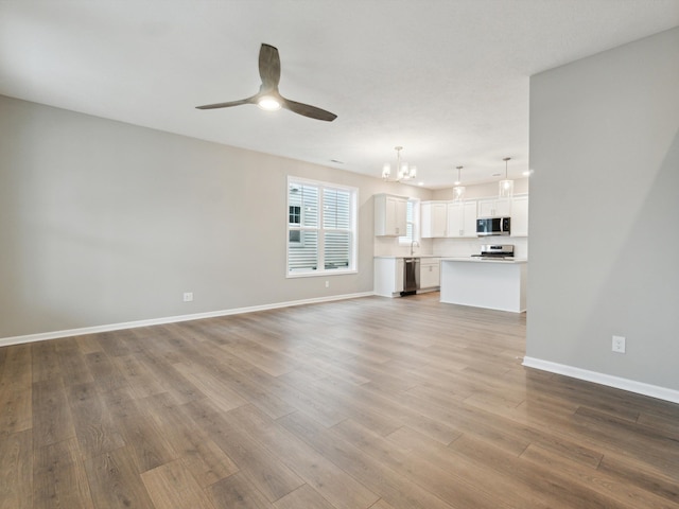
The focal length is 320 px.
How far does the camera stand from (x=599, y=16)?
225 cm

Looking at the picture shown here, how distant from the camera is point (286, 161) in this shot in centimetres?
599

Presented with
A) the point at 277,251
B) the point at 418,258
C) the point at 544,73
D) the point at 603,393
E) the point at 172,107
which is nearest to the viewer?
the point at 603,393

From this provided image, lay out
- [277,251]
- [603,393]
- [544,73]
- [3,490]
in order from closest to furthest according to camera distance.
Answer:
[3,490]
[603,393]
[544,73]
[277,251]

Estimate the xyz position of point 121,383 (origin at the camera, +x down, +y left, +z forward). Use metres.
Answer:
(1.07, 1.81, 2.63)

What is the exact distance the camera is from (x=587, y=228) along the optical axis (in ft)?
8.99

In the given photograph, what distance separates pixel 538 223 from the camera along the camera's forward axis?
118 inches

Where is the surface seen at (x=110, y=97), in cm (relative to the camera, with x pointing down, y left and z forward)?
(-178, 258, 356)

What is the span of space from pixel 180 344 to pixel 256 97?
283cm

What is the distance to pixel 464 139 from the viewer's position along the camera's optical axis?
483 centimetres

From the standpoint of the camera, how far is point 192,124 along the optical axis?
4352mm

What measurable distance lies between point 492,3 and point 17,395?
447 centimetres

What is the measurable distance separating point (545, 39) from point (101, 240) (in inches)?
208

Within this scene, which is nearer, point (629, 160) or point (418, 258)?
point (629, 160)

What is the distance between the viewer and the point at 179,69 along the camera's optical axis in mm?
3000

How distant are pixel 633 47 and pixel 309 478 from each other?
3849mm

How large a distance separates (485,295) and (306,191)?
4.02 m

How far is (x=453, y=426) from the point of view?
6.60 feet

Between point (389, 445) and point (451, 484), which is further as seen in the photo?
point (389, 445)

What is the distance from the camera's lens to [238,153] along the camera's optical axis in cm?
536

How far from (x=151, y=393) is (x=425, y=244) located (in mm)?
7888

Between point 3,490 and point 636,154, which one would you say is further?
point 636,154

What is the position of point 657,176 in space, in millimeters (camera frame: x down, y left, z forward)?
(-601, -2448, 2434)
